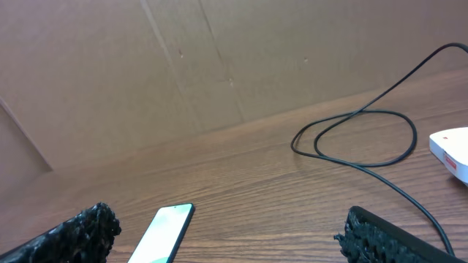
Please state the horizontal and vertical adjustment that aligns the gripper's axis with the phone at pixel x=161, y=239.
=> Left 11 cm and down 23 cm.
Would moving the gripper 10 cm in its pointing direction leave it still before the phone at pixel x=161, y=239? Answer yes or no.
=> Yes.
How far laterally do the gripper fingers have to travel to be aligned with the white adapter at pixel x=449, y=139?
=> Right 28 cm.
The white adapter at pixel x=449, y=139 — how far ahead of the fingertips along the approach axis?
=> Around 20 cm.
